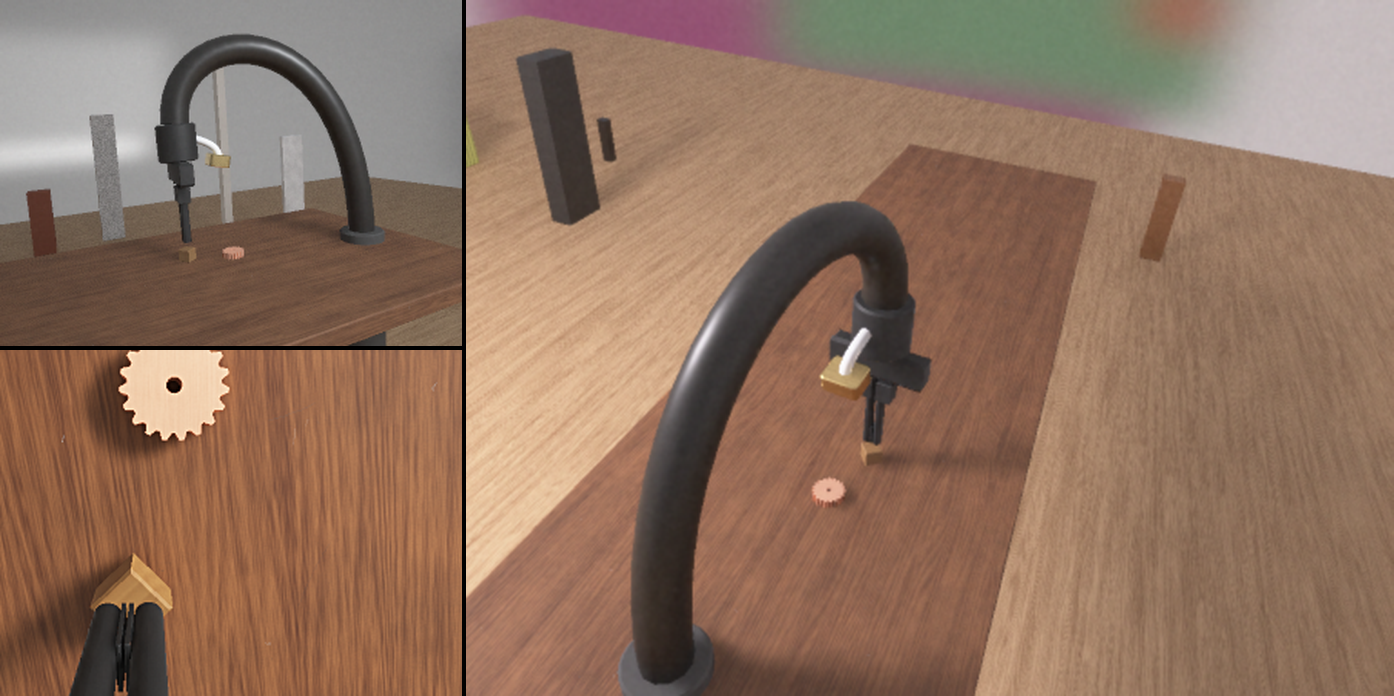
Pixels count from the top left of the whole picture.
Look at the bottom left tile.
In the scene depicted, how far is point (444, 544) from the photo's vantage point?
7.99 inches

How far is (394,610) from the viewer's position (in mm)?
206

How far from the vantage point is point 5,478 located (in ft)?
0.52

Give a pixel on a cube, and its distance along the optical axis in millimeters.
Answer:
(133, 587), 155 millimeters

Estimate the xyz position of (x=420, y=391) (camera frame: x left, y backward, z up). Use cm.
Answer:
(-7.5, -18.6, 5.5)

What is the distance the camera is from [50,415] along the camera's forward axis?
0.16 meters

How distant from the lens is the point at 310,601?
0.20m

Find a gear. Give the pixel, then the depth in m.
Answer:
[182,367], 0.153 m

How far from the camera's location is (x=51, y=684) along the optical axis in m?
0.18

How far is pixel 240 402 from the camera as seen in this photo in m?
0.17

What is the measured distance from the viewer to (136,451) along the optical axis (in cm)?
16.7

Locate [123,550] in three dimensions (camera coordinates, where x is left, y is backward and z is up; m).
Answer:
(0.048, -0.175, -0.012)
